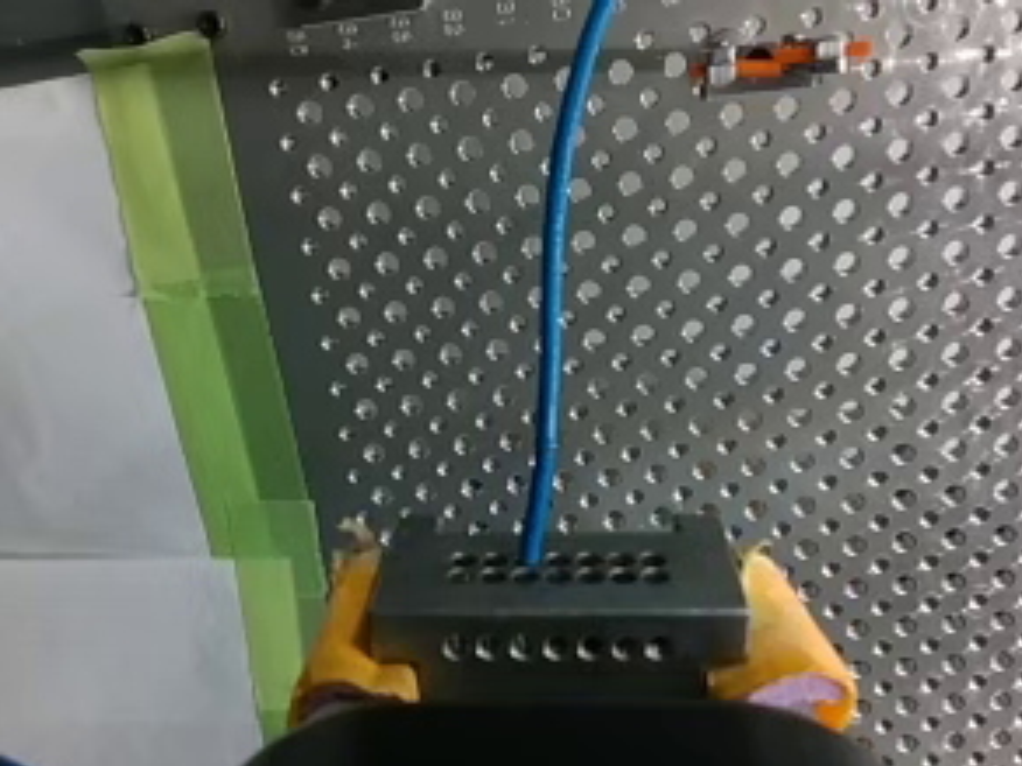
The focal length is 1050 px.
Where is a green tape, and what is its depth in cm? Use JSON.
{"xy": [152, 78], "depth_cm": 40.9}
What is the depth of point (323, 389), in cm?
44.7
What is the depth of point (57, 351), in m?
0.453
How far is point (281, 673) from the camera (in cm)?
49.8
